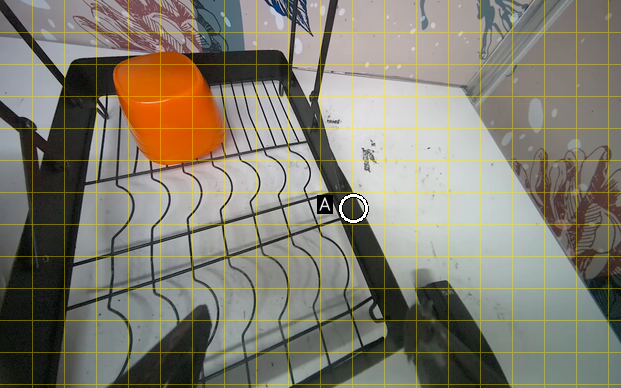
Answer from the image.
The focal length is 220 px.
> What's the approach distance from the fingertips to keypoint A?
5.9 inches.
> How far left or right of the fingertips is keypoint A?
Right by 2.0 inches.
